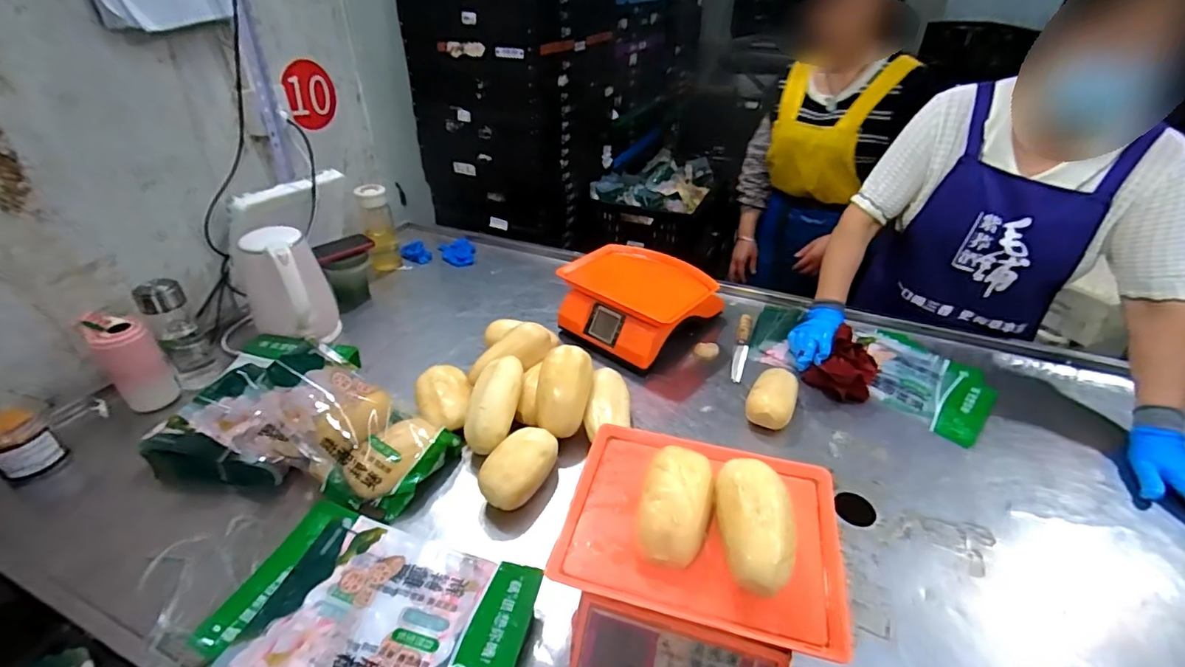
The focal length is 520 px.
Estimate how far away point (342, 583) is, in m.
0.566
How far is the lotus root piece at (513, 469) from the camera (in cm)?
77.6
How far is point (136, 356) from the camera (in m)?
0.846
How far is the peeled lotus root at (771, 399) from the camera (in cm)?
92.1
